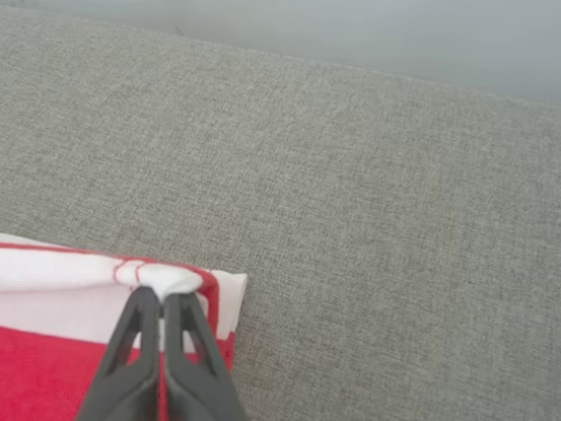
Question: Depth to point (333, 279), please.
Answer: 0.171 meters.

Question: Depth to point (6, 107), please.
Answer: 0.208 meters.

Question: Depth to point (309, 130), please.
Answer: 0.209 meters.

